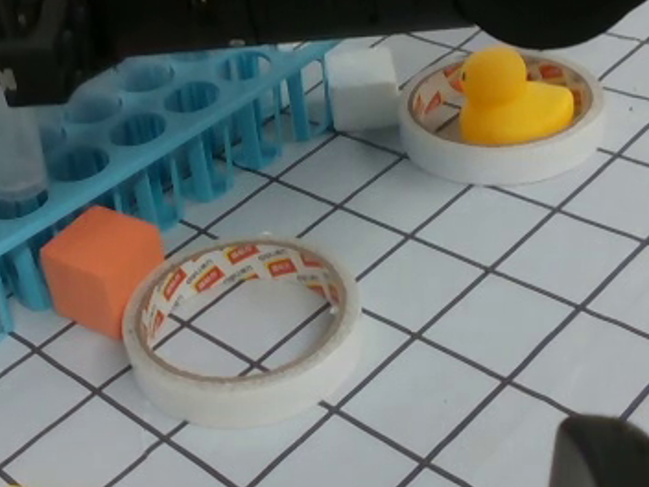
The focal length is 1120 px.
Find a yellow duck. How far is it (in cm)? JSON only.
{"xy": [509, 107], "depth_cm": 50.3}
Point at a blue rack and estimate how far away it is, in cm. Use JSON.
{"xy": [153, 135], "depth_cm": 49.9}
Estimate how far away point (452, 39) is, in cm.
61.5
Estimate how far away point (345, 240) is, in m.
0.484
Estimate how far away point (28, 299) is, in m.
0.474
